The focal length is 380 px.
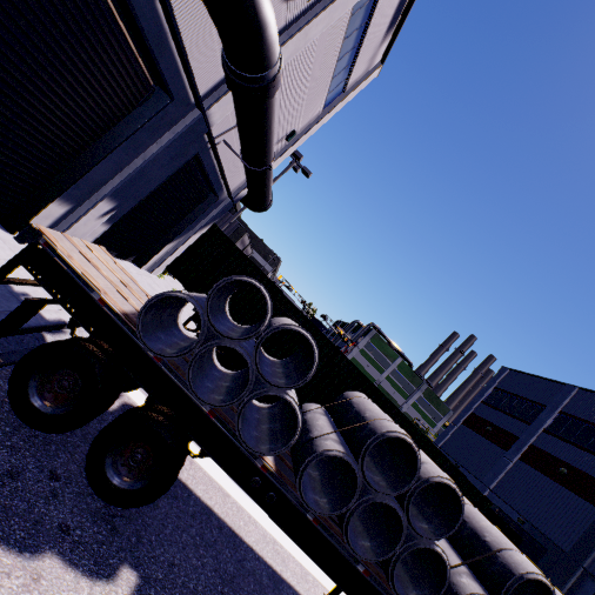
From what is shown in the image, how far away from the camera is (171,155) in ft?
32.3

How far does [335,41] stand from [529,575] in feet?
47.4

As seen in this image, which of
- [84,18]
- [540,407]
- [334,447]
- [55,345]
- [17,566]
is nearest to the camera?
[17,566]

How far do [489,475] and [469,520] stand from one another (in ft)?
83.1

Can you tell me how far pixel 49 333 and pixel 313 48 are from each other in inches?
424

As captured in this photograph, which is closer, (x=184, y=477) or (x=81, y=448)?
(x=81, y=448)

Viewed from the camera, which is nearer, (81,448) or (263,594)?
(81,448)

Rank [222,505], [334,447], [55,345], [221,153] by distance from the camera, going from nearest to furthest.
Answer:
[55,345], [334,447], [222,505], [221,153]

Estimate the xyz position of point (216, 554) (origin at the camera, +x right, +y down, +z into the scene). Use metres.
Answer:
(-1.15, 3.72, 5.59)

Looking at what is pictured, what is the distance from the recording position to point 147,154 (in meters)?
9.23

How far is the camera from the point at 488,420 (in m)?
32.2

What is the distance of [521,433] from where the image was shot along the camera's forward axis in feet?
92.7

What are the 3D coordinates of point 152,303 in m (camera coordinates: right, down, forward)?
(-1.83, 0.08, 4.87)

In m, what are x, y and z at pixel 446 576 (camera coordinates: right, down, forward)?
(2.02, 3.77, 5.08)

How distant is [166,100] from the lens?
8259 millimetres

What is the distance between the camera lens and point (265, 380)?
492cm

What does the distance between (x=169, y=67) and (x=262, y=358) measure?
6013 millimetres

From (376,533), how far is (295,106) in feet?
46.1

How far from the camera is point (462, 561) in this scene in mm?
5880

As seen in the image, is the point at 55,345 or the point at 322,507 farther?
the point at 322,507

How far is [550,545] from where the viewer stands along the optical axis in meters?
20.6

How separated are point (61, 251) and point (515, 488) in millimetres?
30063

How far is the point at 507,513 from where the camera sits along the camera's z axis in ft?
79.3
